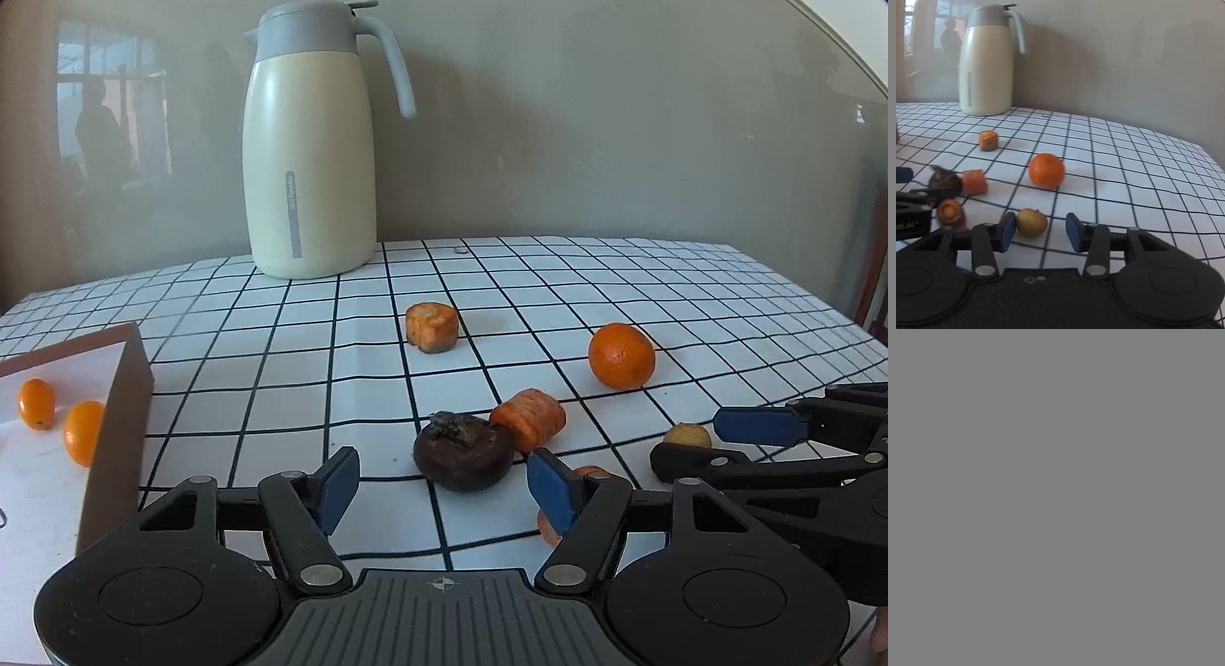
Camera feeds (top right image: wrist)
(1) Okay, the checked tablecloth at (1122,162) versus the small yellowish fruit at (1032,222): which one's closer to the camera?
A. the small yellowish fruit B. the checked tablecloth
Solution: A.
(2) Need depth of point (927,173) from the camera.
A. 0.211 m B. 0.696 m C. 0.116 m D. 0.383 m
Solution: A.
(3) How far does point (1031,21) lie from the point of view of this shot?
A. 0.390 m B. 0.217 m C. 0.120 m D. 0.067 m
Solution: A.
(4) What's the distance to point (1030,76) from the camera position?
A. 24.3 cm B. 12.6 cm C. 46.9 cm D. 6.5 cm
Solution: C.
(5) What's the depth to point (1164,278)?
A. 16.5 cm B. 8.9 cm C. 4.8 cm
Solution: C.
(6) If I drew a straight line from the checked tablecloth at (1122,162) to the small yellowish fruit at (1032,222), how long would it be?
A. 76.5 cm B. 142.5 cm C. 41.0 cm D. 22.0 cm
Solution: D.
